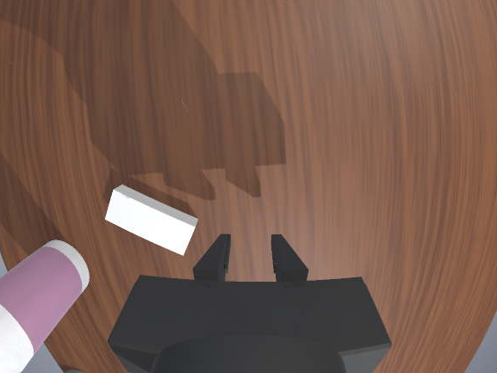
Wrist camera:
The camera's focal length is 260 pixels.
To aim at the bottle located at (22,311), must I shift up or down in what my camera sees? Down
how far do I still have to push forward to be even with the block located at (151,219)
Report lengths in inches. ~0.4 inches
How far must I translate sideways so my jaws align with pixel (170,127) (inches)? Left by 2.2 inches
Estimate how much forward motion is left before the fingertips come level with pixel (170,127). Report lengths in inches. ~1.5 inches
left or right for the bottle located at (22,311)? Left
